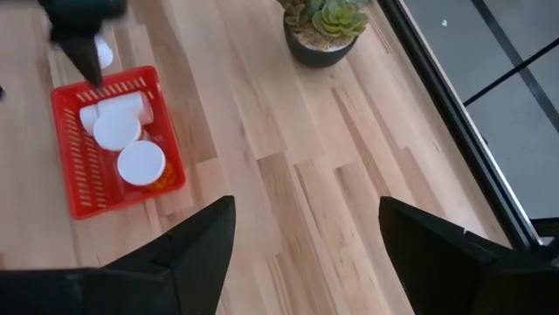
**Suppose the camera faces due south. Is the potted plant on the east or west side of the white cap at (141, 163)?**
west

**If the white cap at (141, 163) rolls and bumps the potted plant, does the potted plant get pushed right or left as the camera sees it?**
right

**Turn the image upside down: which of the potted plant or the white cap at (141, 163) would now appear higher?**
the white cap

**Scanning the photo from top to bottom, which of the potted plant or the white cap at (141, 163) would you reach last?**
the white cap

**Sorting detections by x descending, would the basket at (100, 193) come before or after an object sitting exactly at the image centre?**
after

